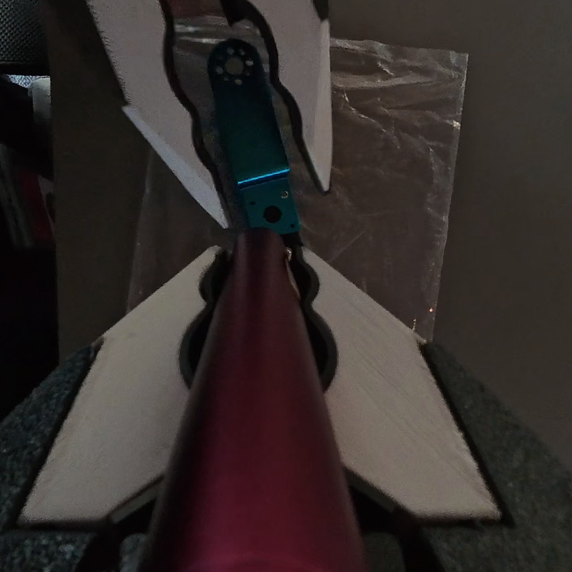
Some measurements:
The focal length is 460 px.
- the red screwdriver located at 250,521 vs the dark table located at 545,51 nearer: the red screwdriver
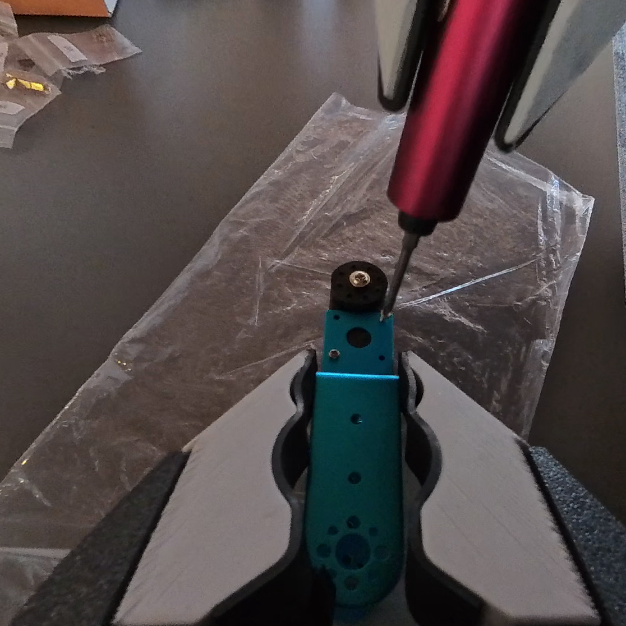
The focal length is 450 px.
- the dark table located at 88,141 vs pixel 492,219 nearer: pixel 492,219
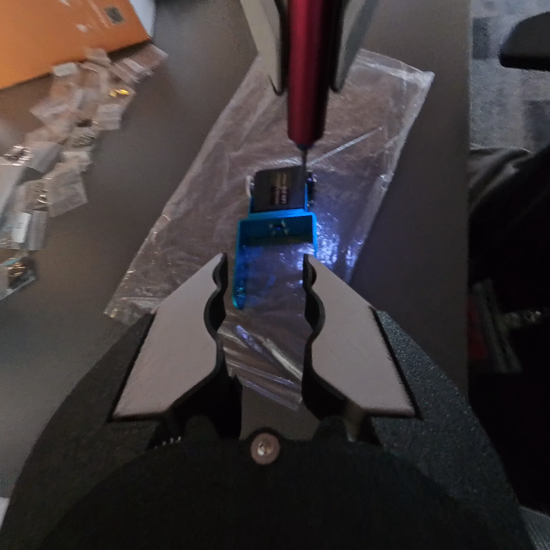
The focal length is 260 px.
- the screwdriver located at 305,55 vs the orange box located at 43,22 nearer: the screwdriver
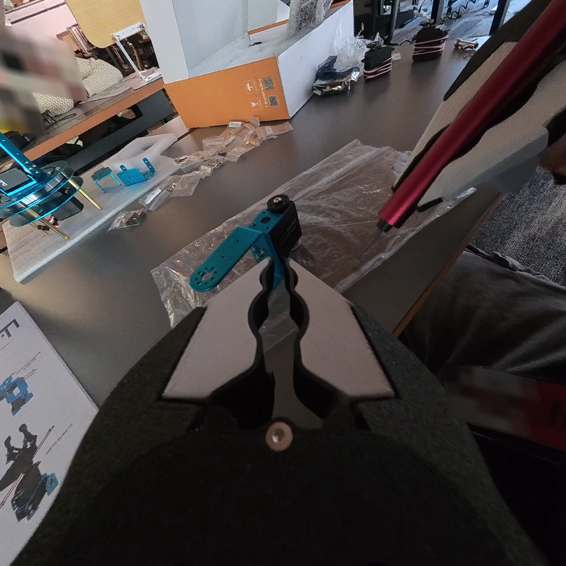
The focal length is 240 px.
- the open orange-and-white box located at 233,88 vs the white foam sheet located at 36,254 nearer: the white foam sheet
